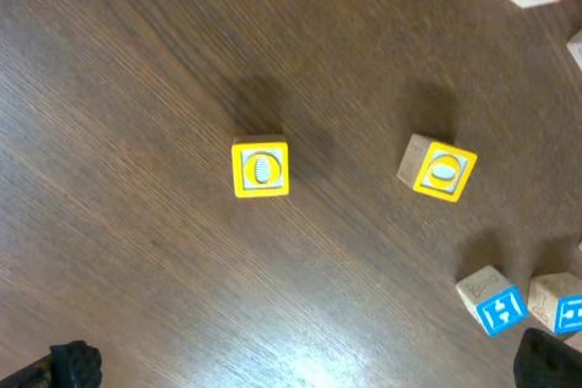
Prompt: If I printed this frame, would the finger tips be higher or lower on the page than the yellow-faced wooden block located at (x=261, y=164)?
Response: lower

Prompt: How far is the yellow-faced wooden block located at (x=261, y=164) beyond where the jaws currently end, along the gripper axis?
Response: roughly 14.0 cm

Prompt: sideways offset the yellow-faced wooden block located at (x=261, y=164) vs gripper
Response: 1.8 cm to the left

